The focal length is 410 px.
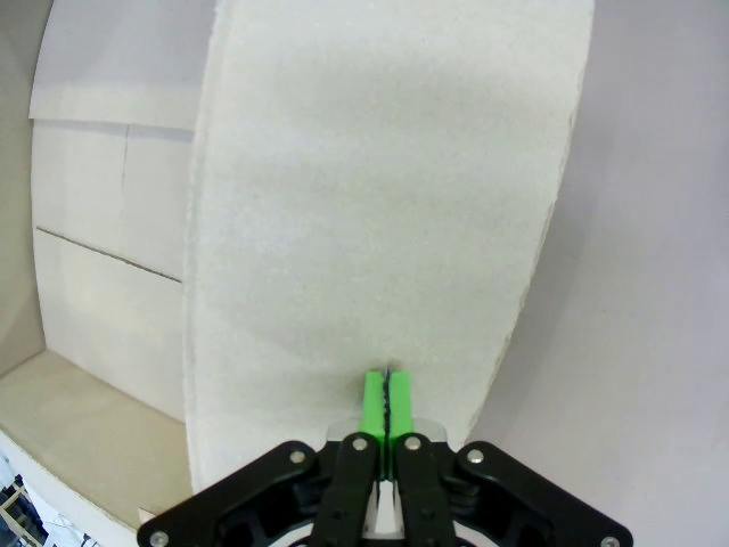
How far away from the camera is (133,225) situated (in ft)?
0.802

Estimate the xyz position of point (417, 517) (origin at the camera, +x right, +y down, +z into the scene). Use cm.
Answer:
(1.1, 4.8, 7.2)

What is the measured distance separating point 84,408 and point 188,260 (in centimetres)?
25.4

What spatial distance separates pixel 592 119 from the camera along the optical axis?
172 millimetres

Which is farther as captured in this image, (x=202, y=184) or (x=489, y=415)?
(x=489, y=415)

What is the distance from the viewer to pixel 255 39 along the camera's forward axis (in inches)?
3.98

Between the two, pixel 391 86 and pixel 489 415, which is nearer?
pixel 391 86

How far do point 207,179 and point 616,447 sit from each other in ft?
0.938

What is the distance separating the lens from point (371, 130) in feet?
0.345

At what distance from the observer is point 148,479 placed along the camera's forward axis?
234 mm

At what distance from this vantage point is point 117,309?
0.889 feet

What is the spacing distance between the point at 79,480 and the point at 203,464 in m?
0.155

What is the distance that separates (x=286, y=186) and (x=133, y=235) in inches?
7.58

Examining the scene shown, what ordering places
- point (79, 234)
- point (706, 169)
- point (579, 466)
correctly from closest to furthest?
point (706, 169)
point (579, 466)
point (79, 234)

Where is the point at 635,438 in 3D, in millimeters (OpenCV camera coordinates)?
(185, 108, 220)

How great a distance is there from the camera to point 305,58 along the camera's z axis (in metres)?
0.099

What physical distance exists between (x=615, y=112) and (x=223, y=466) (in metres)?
0.251

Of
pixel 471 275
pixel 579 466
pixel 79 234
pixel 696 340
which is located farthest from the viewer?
pixel 79 234

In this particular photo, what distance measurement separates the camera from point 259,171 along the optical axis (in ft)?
0.361

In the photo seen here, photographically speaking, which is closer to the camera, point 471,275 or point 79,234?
point 471,275

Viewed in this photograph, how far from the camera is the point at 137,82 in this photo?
0.211 meters

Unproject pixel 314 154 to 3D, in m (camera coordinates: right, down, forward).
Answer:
(-0.014, -0.035, 0.108)
